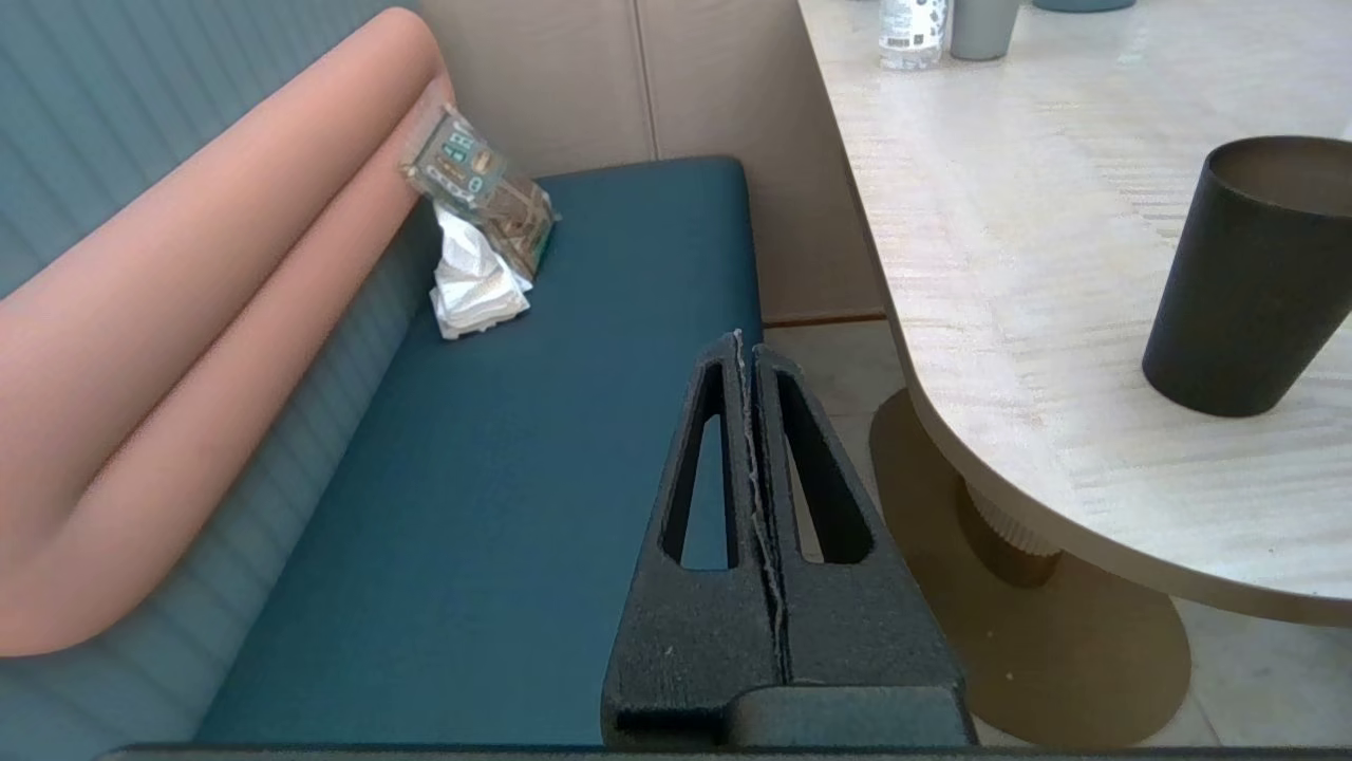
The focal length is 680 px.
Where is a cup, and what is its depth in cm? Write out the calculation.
Location: (1252, 277)
Endpoints: (1221, 415), (1308, 137)
Size in the image = √((1308 - 1221)² + (415 - 137)²) = 291 px
True size ≈ 13.1 cm
Distance = focal length · true size / size in the image = 680 · 13.1 / 291 = 30.6 cm
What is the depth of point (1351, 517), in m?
0.291
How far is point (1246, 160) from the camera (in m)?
0.308
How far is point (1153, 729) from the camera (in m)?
0.911
